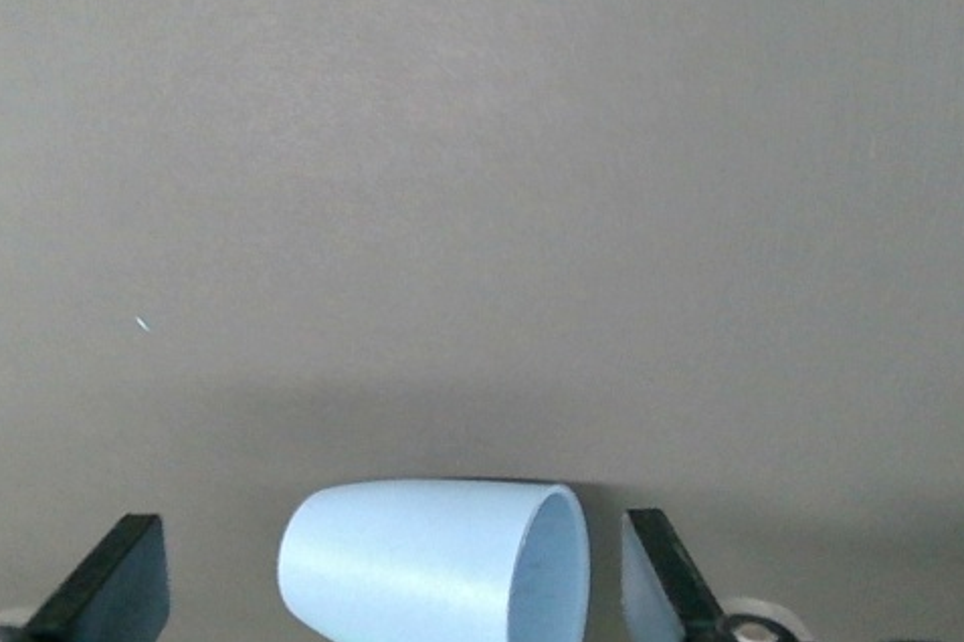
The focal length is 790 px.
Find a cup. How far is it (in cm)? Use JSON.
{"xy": [433, 592], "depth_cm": 26.0}
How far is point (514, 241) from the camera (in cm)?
31.4
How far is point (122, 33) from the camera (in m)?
0.387
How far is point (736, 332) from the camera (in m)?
0.283
